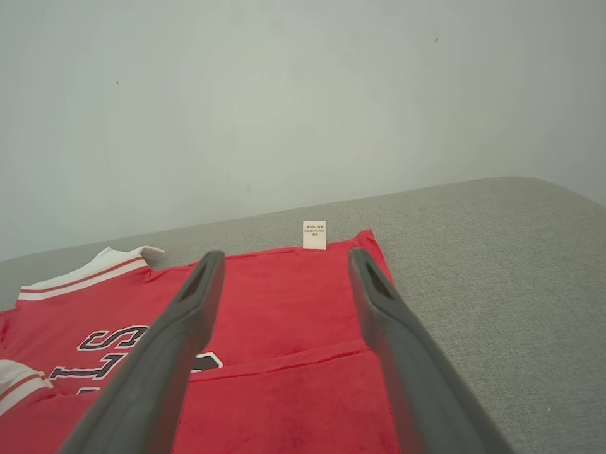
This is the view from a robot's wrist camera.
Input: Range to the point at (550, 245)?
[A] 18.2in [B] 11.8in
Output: [B] 11.8in
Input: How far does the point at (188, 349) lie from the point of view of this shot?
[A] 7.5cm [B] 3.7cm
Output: [A] 7.5cm
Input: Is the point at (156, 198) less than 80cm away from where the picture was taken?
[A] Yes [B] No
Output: [A] Yes
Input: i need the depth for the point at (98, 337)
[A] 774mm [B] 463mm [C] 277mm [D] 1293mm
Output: [C] 277mm
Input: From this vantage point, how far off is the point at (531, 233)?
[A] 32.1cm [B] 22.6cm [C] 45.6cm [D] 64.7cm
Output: [A] 32.1cm
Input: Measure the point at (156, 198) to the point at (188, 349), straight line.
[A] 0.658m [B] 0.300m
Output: [A] 0.658m
